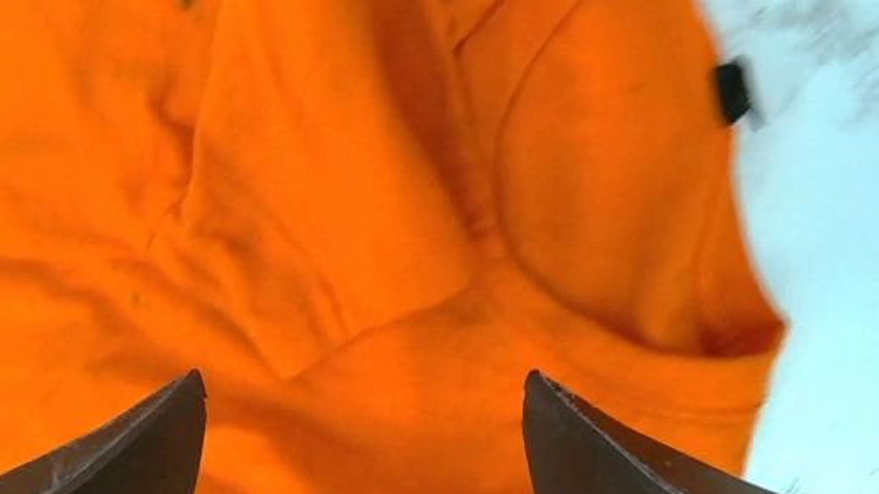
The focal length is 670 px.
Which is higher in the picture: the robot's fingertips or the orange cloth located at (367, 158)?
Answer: the orange cloth located at (367, 158)
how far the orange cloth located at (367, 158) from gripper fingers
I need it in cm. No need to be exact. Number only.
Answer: 9
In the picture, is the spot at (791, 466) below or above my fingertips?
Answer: below
